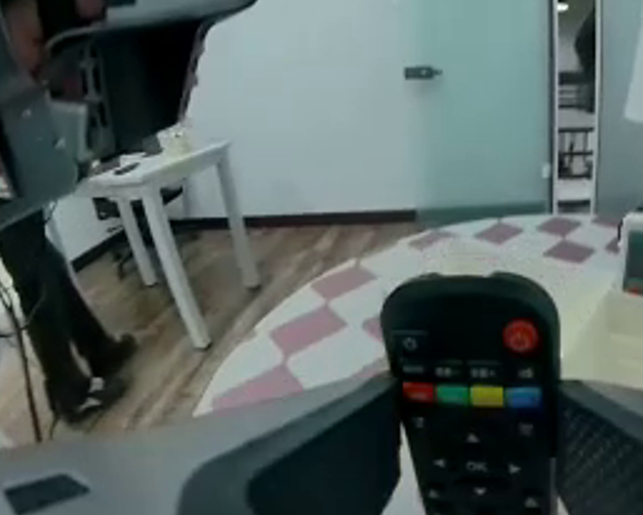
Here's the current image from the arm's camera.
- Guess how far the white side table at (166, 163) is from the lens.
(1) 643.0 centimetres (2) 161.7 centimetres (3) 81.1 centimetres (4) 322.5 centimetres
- 2
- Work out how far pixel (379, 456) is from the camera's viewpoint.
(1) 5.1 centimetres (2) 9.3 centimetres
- 2
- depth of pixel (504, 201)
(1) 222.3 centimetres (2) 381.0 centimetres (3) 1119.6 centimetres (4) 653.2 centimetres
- 1
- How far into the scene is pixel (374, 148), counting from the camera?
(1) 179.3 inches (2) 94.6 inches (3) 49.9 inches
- 2
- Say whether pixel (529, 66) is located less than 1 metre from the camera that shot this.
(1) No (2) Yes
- 1
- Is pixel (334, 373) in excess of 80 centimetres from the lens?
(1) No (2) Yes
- 1
